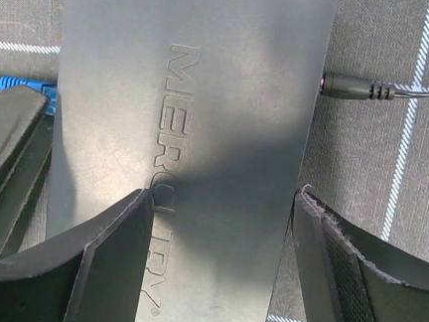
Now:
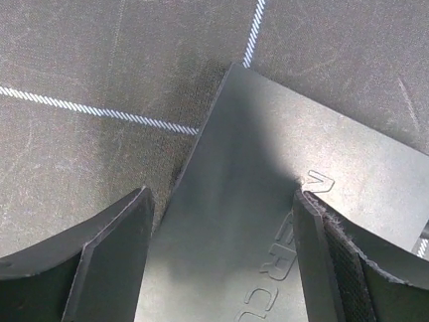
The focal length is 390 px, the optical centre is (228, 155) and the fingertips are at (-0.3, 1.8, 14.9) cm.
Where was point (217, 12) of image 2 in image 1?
out of view
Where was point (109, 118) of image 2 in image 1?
[55, 54]
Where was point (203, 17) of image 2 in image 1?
out of view
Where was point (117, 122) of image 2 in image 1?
[61, 57]
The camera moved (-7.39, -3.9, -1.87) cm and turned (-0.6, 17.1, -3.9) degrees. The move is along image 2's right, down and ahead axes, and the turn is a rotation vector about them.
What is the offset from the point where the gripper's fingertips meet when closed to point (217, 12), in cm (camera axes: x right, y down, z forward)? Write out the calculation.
Match in image 1: out of view, so can't triangulate
Depth ≈ 16.0 cm
Right of the camera = (x − centre x) × depth ÷ focal length = (217 − 228) × 16.0 ÷ 390 = -0.5 cm
Down from the camera = (y − centre y) × depth ÷ focal length = (12 − 155) × 16.0 ÷ 390 = -5.9 cm
From the fingertips = (right, down, depth) − fingertips = (-0.5, -5.9, 16.0) − (-0.3, 1.8, 14.9) = (-0.2, -7.7, 1.1) cm
Would the fingertips close on that exact spot? no
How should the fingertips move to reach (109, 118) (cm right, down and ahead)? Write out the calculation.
Match in image 1: (55, 54)
Lens distortion: small
Without the rotation = (55, 54) rotated by (0.6, -17.1, 3.9) degrees = (-102, 10)
Shift in x = -102 − 109 = -211 px
Pixels from centre = -102 − 228 = -330 px
Depth = (focal length × move right − pixels from centre × move ahead) ÷ shift = (390 × (-7.39) − (-330) × (-1.87)) ÷ (-211) = (-2882.1 − 617.1) ÷ (-211) = -3499.2 ÷ (-211) = 16.6 cm
Right of the camera = (x − centre x) × depth ÷ focal length = (109 − 228) × 16.6 ÷ 390 = -5.1 cm
Down from the camera = (y − centre y) × depth ÷ focal length = (118 − 155) × 16.6 ÷ 390 = -1.6 cm
From the fingertips = (right, down, depth) − fingertips = (-5.1, -1.6, 16.6) − (-0.3, 1.8, 14.9) = (-4.8, -3.4, 1.7) cm
Would the fingertips close on that exact spot? no
